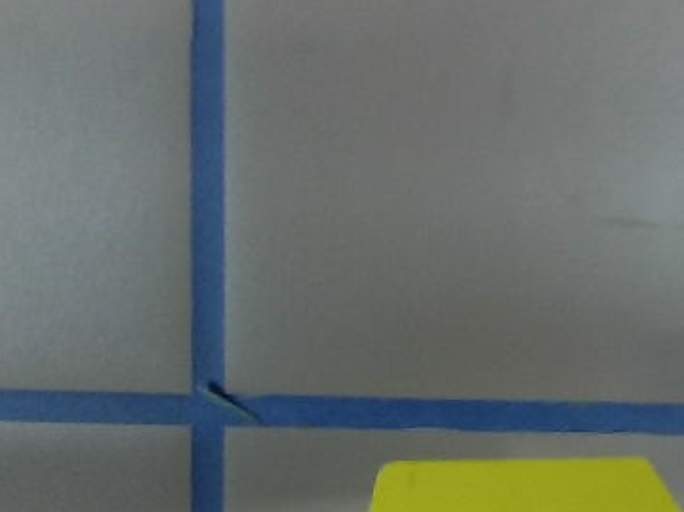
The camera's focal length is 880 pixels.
Q: So how far away from us is point (166, 326) in this picture?
A: 29.5cm
Q: So how far away from us is point (119, 69) in this picture?
A: 28.4cm
Q: So how far away from us is point (412, 436) in this picture?
A: 28.7cm
Q: So how far away from us is point (277, 379) in this picture?
A: 29.3cm
Q: So how far away from us is point (477, 61) in this picture?
A: 28.1cm
Q: So how far away from us is point (382, 389) in this picture?
A: 29.1cm
Q: Estimate the distance from the camera to point (267, 324).
A: 29.4cm
